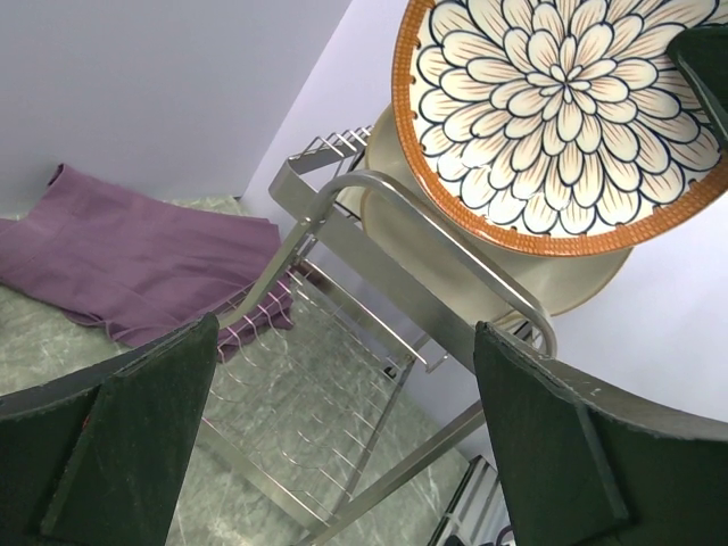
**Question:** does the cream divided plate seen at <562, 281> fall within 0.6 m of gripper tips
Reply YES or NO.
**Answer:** YES.

